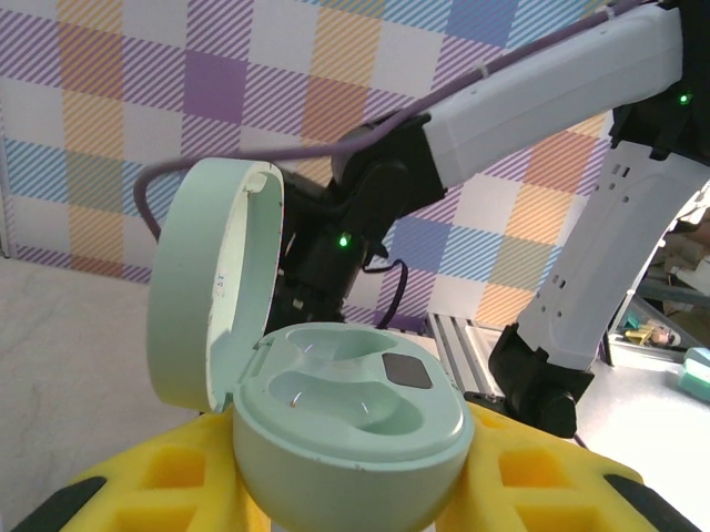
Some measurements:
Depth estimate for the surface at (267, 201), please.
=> 9.5 centimetres.
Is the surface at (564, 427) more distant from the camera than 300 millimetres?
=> Yes.
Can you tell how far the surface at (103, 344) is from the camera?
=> 51.6 centimetres.
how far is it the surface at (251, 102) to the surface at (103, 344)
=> 38.5 centimetres.
